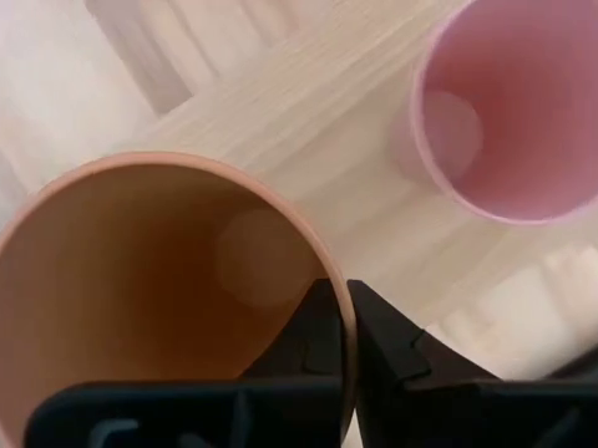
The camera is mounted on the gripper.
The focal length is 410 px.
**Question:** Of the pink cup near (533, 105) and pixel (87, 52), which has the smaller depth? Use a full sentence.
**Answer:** Looking at the pink cup near (533, 105) and pixel (87, 52), the camera sits closer to the pink cup near (533, 105).

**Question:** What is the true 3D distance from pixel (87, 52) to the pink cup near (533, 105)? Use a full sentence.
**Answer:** A straight line from pixel (87, 52) to the pink cup near (533, 105) would be 280 mm long.

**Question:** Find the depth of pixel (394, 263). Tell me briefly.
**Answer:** From the lens, pixel (394, 263) is about 246 mm away.

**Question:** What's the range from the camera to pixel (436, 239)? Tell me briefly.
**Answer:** The z-distance from the camera to pixel (436, 239) is 245 mm.

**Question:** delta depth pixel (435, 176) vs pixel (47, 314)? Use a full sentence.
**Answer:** The depth of pixel (435, 176) minus the depth of pixel (47, 314) comes out to 31 mm.

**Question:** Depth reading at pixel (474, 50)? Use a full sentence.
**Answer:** The estimated depth of pixel (474, 50) from the camera is 175 mm.

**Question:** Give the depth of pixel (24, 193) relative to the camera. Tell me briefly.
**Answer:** Pixel (24, 193) is at a depth of 291 mm.

